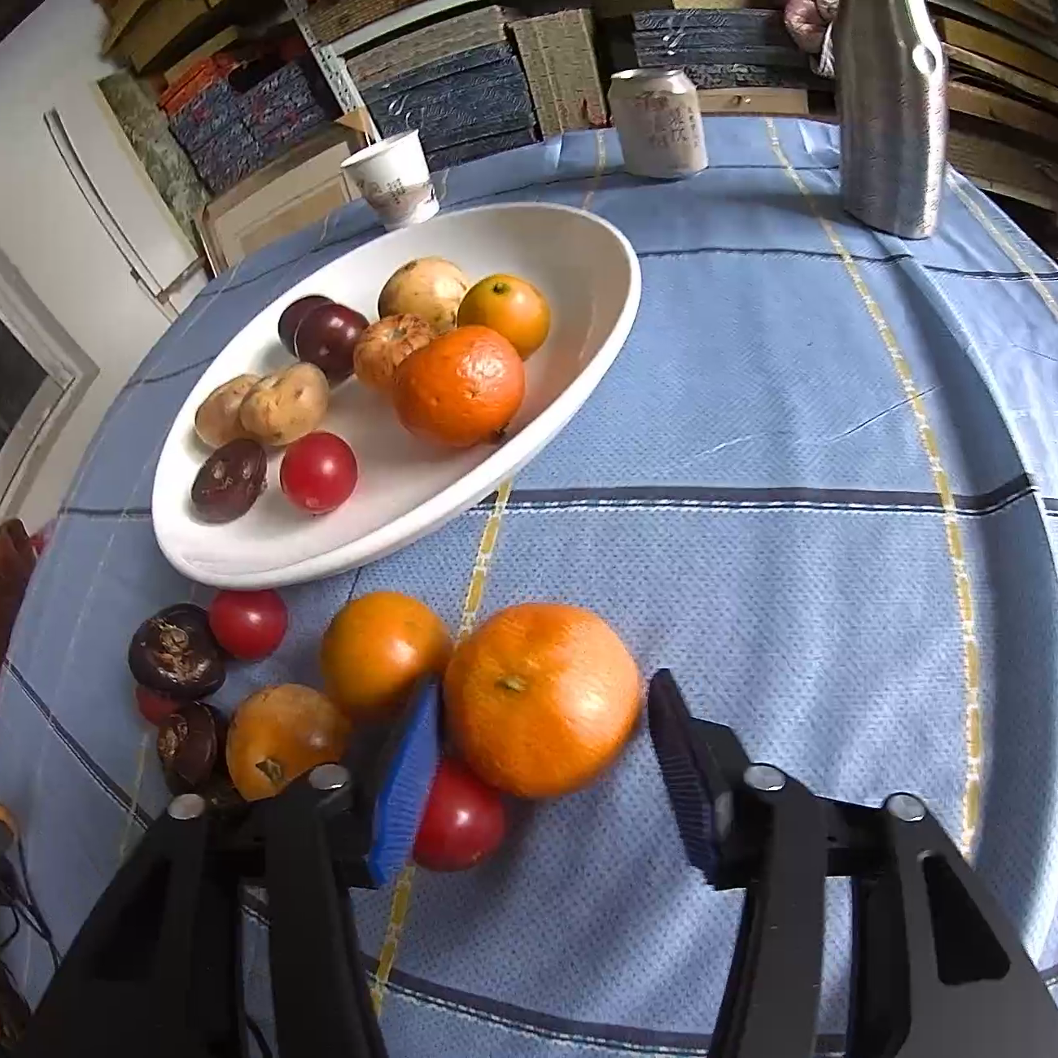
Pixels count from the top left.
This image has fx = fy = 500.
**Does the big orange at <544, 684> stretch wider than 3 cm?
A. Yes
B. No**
A

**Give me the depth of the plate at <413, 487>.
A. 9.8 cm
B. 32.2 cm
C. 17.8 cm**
C

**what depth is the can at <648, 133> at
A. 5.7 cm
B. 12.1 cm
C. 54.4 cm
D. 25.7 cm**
D

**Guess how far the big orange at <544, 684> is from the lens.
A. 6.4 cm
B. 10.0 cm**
B

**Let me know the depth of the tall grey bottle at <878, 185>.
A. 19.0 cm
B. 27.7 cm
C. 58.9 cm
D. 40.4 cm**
A

